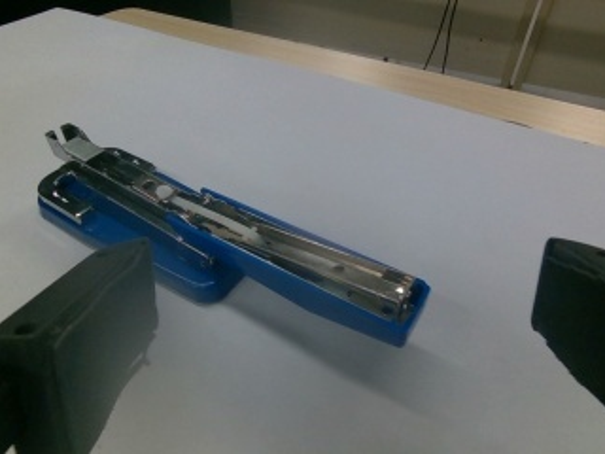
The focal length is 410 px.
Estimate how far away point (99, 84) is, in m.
0.35
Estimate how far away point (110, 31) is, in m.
0.45
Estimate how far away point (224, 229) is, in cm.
17.7
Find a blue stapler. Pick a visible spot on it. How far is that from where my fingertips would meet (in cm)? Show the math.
Where the fingertips would meet: at (338, 250), depth ≈ 11.2 cm
Blue stapler: at (227, 243), depth ≈ 16.9 cm
Ahead = object depth − fingertip depth = 16.9 − 11.2 = 5.7 cm
Right of the fingertips ≈ -4.1 cm
Down from the fingertips ≈ 0.0 cm
Total distance = √(ahead² + right² + down²) = √(5.7² + (-4.1)² + 0.0²) = 7.0 cm
